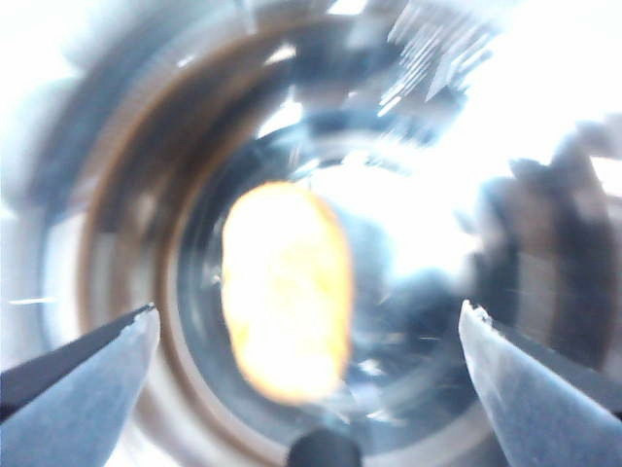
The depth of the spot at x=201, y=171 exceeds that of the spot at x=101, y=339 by 138 mm.
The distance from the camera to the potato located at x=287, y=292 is 171 mm.
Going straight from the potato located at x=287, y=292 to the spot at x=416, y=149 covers 106 mm.
